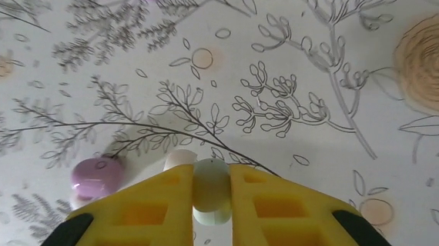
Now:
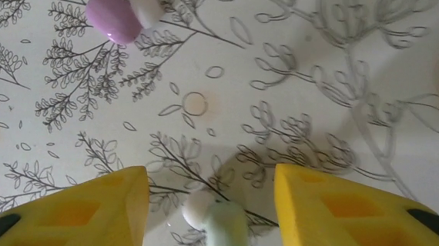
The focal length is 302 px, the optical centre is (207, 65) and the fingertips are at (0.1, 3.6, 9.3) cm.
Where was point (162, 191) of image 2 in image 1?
[164, 131]
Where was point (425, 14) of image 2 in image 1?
[391, 6]
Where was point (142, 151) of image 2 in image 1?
[151, 95]
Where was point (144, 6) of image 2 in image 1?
out of view
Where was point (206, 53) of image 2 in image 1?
[218, 17]
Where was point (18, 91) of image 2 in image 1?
[38, 33]
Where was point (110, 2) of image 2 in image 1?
out of view
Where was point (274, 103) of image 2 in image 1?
[269, 63]
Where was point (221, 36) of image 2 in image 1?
[232, 4]
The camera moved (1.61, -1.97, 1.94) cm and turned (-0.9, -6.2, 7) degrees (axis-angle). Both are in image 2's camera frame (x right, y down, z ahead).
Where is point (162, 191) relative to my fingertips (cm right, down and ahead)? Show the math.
In image 1: (164, 131)
Lens distortion: small
Corrected for the turn = (164, 131) rotated by (0.9, 6.2, -7) degrees = (205, 128)
Disparity in y = 128 − 191 = -63 px
Pixels from centre = 128 − 65 = 63 px
Depth = (focal length × move down − pixels from centre × move ahead) / disparity = (302 × (-1.97) − 63 × 1.94) / (-63) = (-594.94 − 122.22) / (-63) = -717.16 / (-63) = 11.4 cm
Right of the camera = (x − centre x) × depth / focal length = (162 − 207) × 11.4 / 302 = -1.7 cm
Down from the camera = (y − centre y) × depth / focal length = (191 − 65) × 11.4 / 302 = 4.8 cm
From the fingertips = (right, down, depth) − fingertips = (-1.7, 4.8, 11.4) − (0.1, 3.6, 9.3) = (-1.8, 1.2, 2.1) cm
Would closing now pinch that exact spot? no
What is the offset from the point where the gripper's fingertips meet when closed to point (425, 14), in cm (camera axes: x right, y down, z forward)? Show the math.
In image 1: (391, 6)
Lens distortion: small
Corrected for the turn = (391, 6) rotated by (0.9, 6.2, -7) degrees = (430, -29)
Disparity in y = -29 − 14 = -43 px
Pixels from centre = -29 − 65 = -94 px
Depth = (focal length × move down − pixels from centre × move ahead) / disparity = (302 × (-1.97) − (-94) × 1.94) / (-43) = (-594.94 − (-182.36)) / (-43) = -412.58 / (-43) = 9.6 cm
Right of the camera = (x − centre x) × depth / focal length = (425 − 207) × 9.6 / 302 = 6.9 cm
Down from the camera = (y − centre y) × depth / focal length = (14 − 65) × 9.6 / 302 = -1.6 cm
From the fingertips = (right, down, depth) − fingertips = (6.9, -1.6, 9.6) − (0.1, 3.6, 9.3) = (6.8, -5.2, 0.3) cm
Would closing now pinch that exact spot? no
